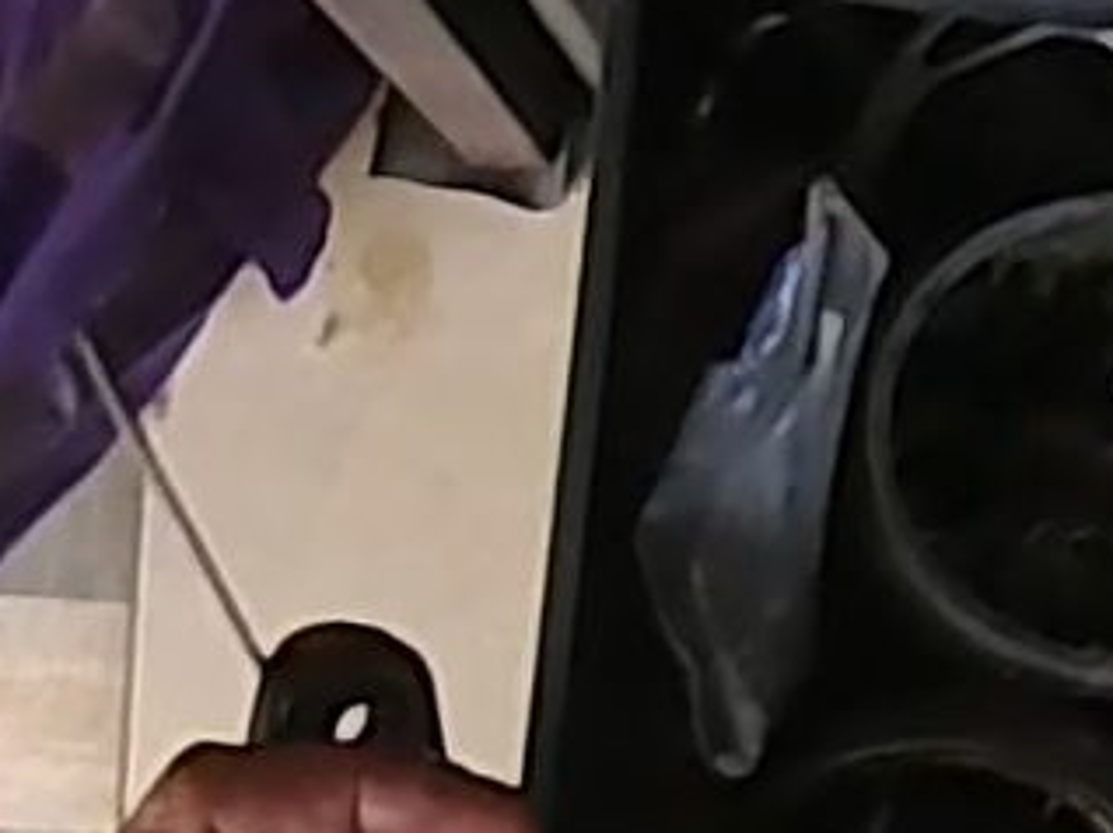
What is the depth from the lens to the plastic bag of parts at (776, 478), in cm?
43.1
